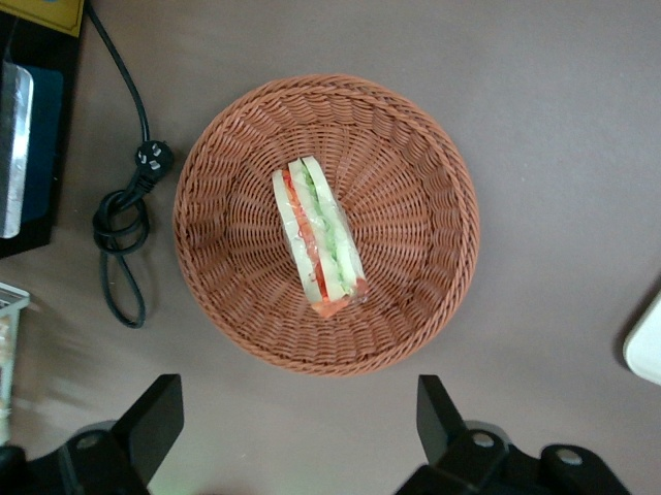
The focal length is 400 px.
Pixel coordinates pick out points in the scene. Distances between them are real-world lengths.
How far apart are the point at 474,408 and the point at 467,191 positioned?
0.899ft

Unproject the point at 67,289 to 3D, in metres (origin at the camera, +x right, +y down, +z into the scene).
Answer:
(-0.327, 0.045, 0.490)

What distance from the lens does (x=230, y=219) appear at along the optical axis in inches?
16.83

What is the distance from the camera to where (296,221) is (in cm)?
35.2

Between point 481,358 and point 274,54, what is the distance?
15.50 inches

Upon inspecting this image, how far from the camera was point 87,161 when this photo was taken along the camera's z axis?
442 mm

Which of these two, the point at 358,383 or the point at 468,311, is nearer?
the point at 468,311

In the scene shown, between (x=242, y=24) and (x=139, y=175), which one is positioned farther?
(x=139, y=175)

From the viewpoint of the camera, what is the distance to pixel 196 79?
406 millimetres

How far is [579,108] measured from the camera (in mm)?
375

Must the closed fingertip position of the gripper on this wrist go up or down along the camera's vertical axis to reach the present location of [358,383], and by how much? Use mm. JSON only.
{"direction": "down", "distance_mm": 104}

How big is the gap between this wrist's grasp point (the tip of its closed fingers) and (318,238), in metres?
0.186

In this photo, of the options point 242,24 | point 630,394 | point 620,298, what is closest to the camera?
point 242,24

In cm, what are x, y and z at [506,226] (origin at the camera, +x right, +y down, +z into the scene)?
(17.8, -2.7, 41.1)

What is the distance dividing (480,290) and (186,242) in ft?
1.021

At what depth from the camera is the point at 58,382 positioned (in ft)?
1.739

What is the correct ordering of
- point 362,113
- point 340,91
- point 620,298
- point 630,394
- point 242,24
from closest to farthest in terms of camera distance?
point 340,91
point 362,113
point 242,24
point 620,298
point 630,394

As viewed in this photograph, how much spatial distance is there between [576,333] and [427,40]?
0.343m

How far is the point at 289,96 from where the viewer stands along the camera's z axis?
35.1cm

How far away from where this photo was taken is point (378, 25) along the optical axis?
14.77 inches

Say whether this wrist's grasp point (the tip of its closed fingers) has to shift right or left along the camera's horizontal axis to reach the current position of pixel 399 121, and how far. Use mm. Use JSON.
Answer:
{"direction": "right", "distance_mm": 69}

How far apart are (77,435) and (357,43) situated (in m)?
0.383

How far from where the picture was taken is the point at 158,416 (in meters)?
0.127

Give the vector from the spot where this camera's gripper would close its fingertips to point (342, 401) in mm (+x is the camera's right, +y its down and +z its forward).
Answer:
(23, 130, 326)

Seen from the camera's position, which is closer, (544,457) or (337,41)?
(544,457)

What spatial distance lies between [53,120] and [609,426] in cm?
68.2

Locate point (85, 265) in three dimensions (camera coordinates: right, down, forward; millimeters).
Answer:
(-298, 15, 478)
